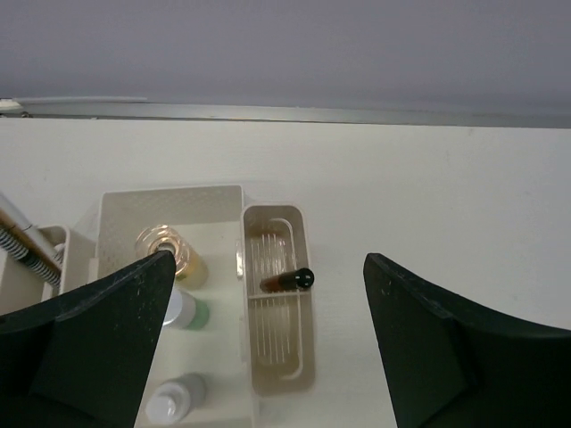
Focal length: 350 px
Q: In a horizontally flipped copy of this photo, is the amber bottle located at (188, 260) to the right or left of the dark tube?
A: Right.
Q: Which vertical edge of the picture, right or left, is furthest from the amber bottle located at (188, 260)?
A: Right.
